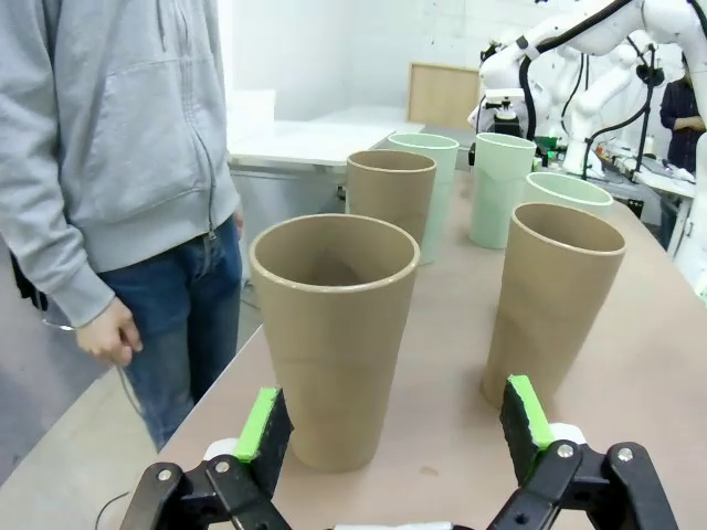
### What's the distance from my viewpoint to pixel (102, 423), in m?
I'd say 1.287m.

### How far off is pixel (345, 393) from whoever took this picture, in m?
Roughly 0.207m.

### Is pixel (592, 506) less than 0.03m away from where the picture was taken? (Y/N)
N

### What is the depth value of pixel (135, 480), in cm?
Approximately 108.7cm.

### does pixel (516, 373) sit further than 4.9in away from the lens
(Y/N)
Y

